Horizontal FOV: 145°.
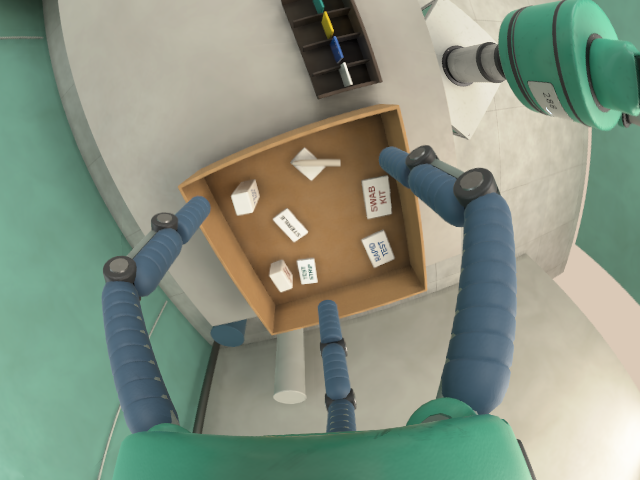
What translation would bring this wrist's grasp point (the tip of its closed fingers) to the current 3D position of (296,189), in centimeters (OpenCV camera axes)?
(-4.9, -12.0, 45.5)

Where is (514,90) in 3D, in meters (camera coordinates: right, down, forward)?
(0.545, -0.419, 0.470)

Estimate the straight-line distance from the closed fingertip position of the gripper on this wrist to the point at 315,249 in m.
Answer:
0.55

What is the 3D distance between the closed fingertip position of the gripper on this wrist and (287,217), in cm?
49.1

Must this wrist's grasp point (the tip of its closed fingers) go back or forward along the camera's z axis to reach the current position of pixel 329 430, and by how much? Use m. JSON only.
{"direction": "back", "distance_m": 0.064}

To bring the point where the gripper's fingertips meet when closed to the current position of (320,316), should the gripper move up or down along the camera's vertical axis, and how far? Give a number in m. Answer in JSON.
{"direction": "down", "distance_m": 0.064}

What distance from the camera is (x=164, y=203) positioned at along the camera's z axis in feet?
2.02

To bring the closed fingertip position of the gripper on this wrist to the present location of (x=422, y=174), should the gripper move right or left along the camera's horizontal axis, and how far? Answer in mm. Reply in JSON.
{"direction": "right", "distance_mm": 51}

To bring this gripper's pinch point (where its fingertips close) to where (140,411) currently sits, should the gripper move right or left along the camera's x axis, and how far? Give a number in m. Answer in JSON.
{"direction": "left", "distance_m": 0.035}

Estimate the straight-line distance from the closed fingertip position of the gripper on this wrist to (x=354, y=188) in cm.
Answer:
49.0

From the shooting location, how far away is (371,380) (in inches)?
58.31

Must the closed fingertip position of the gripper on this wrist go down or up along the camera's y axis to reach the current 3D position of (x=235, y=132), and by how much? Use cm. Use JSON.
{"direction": "up", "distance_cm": 25.1}

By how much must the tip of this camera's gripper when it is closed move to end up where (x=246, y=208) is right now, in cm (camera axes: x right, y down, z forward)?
(-15.0, -6.3, 36.6)

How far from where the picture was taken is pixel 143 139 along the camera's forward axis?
51.8 centimetres

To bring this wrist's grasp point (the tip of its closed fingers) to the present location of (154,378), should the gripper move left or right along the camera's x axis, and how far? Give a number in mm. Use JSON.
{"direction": "left", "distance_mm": 37}

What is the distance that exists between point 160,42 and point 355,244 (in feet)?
2.52

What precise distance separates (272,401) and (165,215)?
1869mm

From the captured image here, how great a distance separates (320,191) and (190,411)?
6.407 feet

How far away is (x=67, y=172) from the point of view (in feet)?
3.27

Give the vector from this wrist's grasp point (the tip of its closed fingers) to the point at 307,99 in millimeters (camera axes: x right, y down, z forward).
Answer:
(-19, -316, 351)
